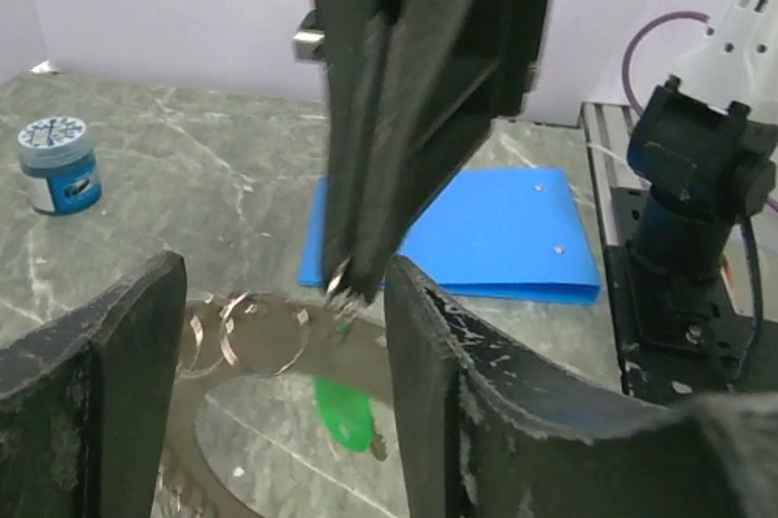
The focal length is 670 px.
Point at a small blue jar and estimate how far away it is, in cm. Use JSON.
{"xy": [54, 143], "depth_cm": 57.9}
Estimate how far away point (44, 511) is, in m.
0.072
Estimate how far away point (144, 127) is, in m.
0.748
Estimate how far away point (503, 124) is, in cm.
74.0
